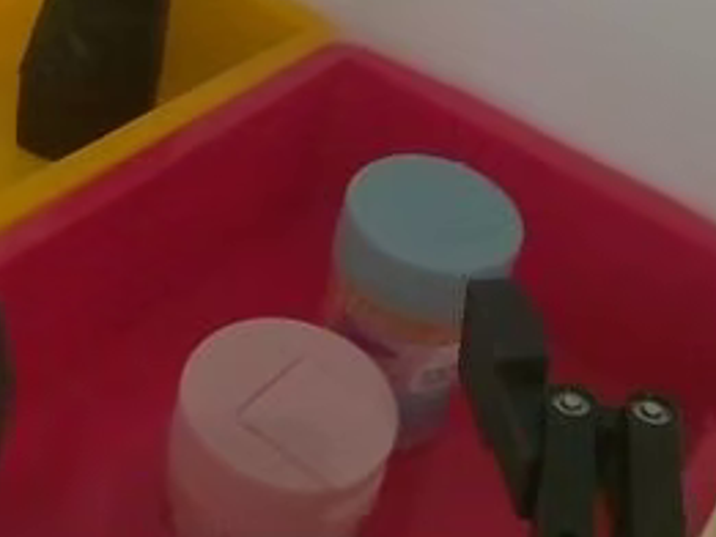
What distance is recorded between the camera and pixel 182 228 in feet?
1.101

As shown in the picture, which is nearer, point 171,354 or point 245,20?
point 171,354

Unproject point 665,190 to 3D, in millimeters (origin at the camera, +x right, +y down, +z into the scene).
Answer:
(95, -26, 360)

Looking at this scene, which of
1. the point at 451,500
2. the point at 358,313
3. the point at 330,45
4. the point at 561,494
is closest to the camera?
the point at 561,494

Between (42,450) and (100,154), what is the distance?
87 mm

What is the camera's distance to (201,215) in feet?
1.121

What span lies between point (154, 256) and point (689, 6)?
0.175 meters

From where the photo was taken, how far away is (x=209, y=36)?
409 mm

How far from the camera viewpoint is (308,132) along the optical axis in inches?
14.68

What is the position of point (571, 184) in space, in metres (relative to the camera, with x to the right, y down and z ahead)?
(0.065, -0.027, 0.350)

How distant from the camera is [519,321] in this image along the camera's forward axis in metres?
0.173

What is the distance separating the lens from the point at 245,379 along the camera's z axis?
0.240 metres

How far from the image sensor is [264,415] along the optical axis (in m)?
0.235

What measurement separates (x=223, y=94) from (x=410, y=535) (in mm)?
142

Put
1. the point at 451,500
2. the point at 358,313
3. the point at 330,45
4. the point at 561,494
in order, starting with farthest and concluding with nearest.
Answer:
the point at 330,45 → the point at 451,500 → the point at 358,313 → the point at 561,494

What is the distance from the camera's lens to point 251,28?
1.305 feet

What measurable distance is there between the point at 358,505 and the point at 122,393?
117 millimetres

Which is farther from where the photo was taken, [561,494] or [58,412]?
[58,412]

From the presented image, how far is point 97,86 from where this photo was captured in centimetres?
37.1

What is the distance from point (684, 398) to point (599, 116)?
9.1 cm

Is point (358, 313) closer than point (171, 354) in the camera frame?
Yes

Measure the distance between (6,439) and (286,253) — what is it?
0.394ft

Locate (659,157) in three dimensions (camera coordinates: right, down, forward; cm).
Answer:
(9.3, -3.6, 35.6)
